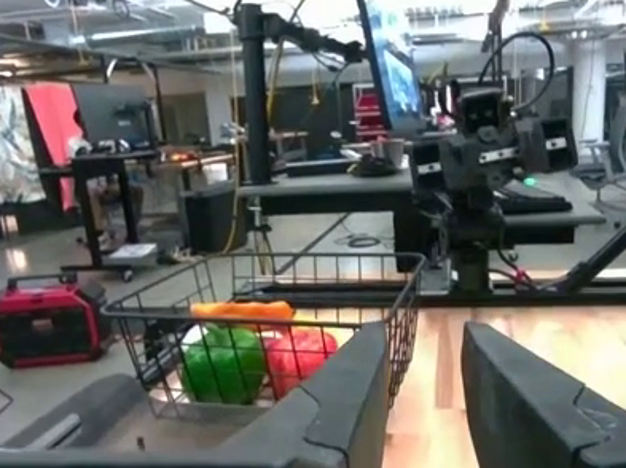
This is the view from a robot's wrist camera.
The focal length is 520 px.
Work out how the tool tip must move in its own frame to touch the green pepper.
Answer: 6.4 inches left; 8.3 inches down; 13.3 inches forward
